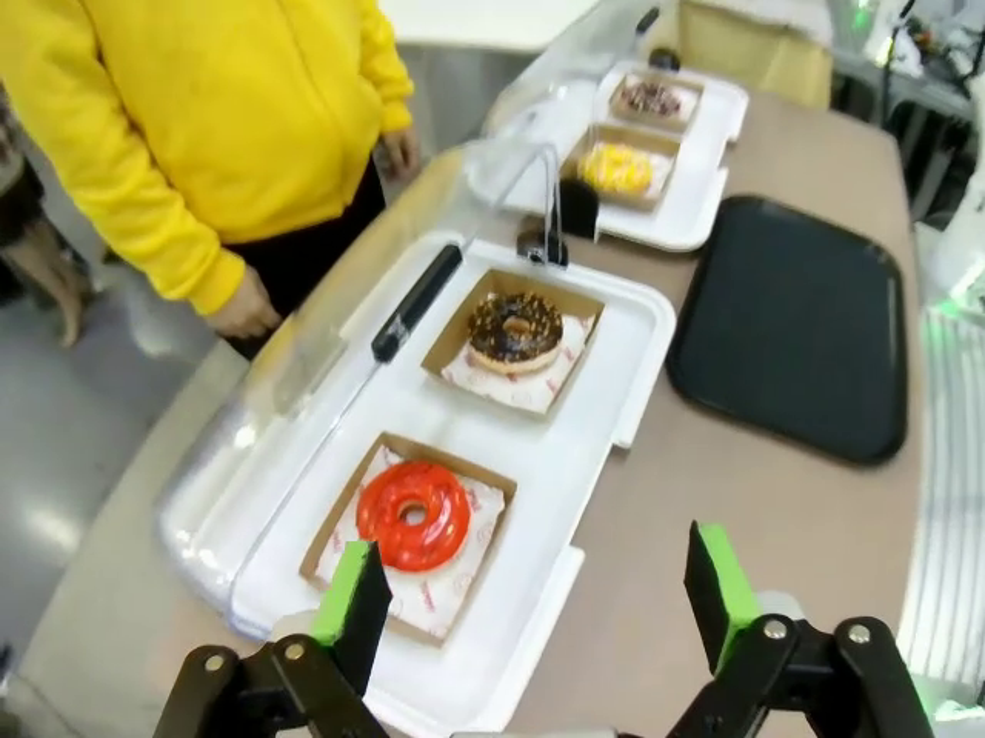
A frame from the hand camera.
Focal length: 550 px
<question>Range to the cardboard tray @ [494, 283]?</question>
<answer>Somewhere near 57.5 centimetres.</answer>
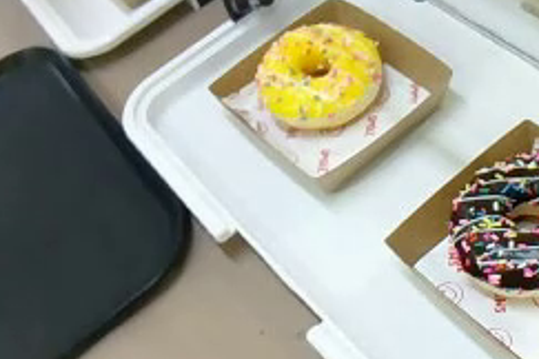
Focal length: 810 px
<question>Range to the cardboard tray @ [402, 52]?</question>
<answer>Somewhere near 59.6 centimetres.</answer>
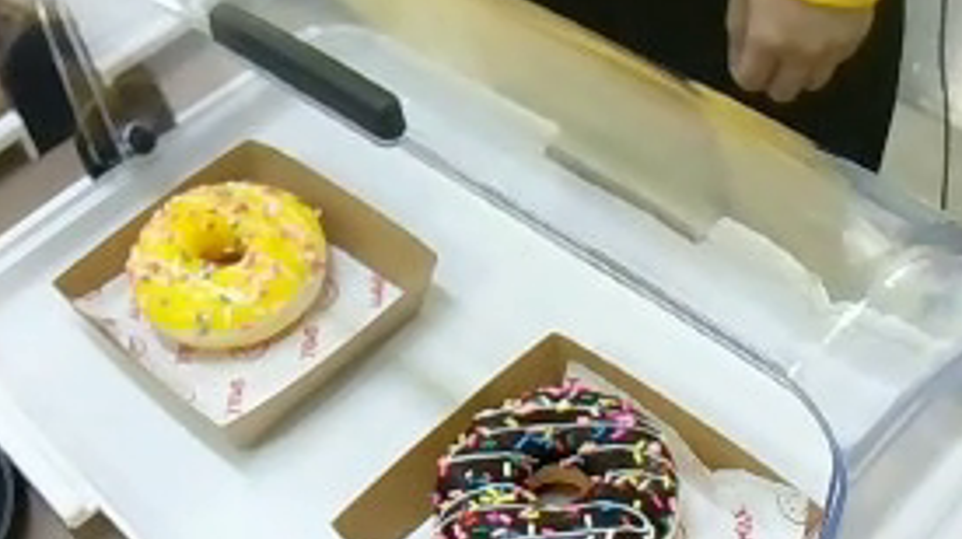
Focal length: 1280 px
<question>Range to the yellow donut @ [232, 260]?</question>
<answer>Somewhere near 58.5 centimetres.</answer>
